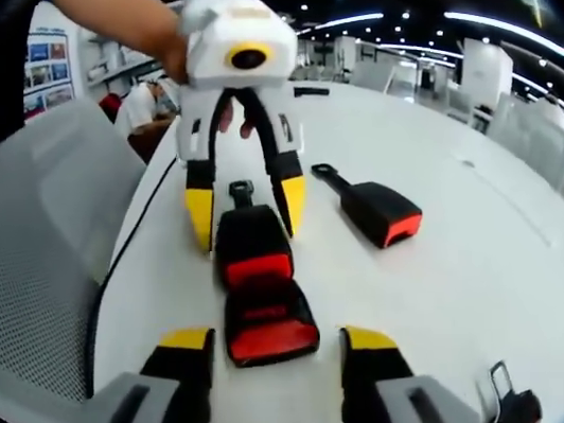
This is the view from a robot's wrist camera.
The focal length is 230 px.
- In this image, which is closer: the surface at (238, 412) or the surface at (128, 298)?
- The surface at (238, 412)
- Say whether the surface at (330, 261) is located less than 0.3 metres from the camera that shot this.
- Yes
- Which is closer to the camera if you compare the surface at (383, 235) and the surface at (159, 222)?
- The surface at (383, 235)
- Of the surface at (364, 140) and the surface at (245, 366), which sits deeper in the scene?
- The surface at (364, 140)
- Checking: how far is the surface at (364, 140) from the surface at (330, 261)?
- About 0.302 metres
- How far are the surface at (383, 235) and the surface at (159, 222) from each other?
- About 0.221 metres
